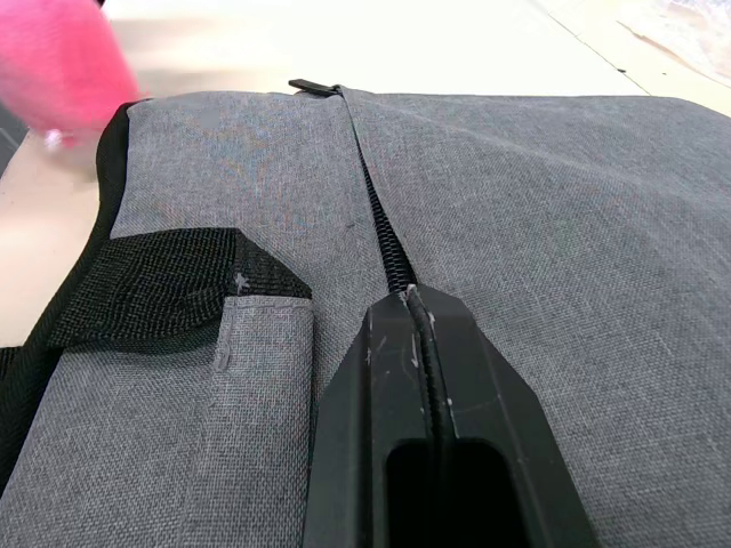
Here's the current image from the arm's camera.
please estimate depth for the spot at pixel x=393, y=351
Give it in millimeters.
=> 68
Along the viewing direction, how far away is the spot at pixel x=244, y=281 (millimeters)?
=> 100
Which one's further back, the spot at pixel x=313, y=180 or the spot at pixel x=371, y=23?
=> spot at pixel x=371, y=23
